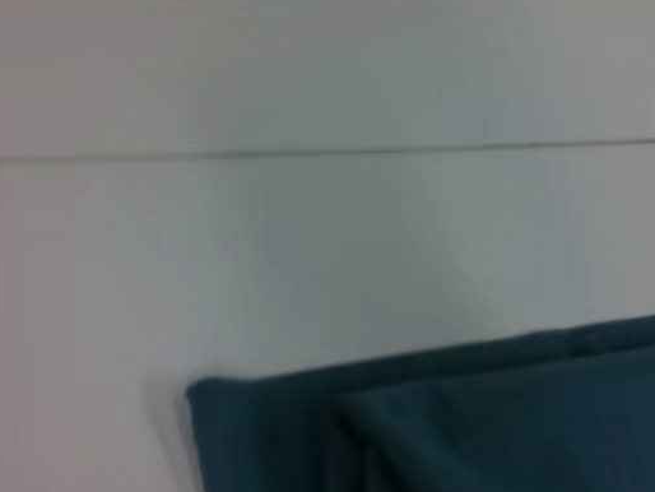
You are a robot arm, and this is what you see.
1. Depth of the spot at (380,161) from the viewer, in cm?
around 37.3 centimeters
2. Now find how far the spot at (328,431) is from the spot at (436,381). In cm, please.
around 5.4 centimeters
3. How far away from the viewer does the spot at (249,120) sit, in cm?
around 35.8 centimeters
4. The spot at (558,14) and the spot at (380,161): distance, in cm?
around 22.4 centimeters
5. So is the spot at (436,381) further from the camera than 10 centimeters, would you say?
yep
